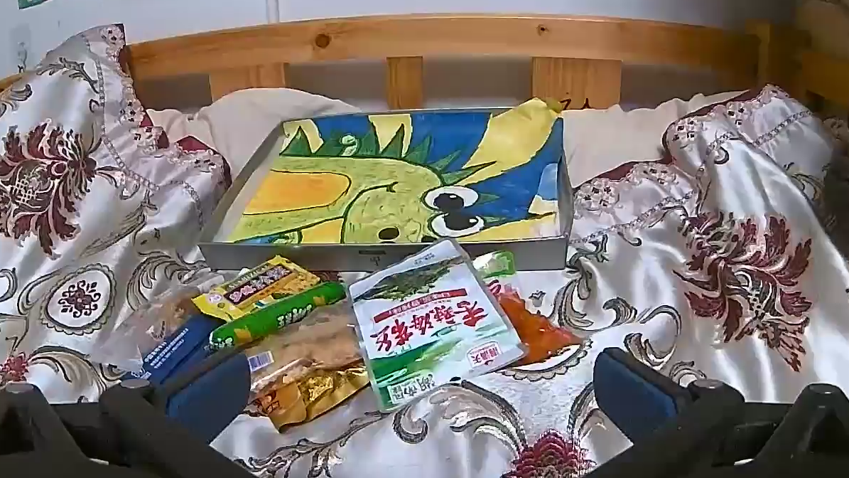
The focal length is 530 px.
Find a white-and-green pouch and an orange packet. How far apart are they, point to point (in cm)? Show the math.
White-and-green pouch: at (436, 324), depth ≈ 35.1 cm
Orange packet: at (540, 328), depth ≈ 36.0 cm
Offset across the image ≈ 7.3 cm
Depth offset = 36.0 - 35.1 = 0.9 cm
Straight-line distance = √(offset across the image² + depth offset²) = √(7.3² + 0.9²) = 7.4 cm
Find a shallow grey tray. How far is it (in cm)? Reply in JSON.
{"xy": [217, 251], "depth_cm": 50.1}
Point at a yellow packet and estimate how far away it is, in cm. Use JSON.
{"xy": [259, 284], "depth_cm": 42.7}
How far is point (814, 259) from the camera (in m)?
0.329
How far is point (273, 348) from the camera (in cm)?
35.7
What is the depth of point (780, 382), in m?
0.268
